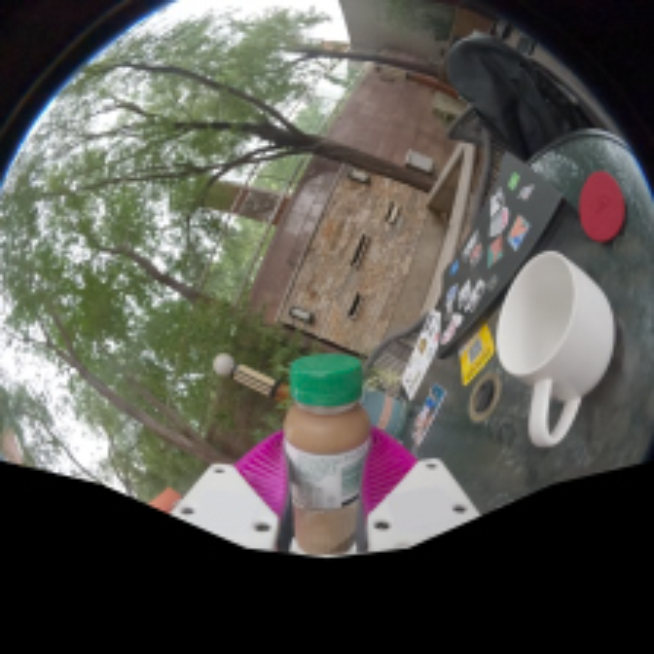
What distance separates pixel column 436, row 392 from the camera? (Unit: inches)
~16.7 inches
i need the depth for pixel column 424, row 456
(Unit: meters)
~0.352 meters
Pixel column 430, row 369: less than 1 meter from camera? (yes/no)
yes
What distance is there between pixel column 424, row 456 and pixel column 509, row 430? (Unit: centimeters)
~19.1 centimeters
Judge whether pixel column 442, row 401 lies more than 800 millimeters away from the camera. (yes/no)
no
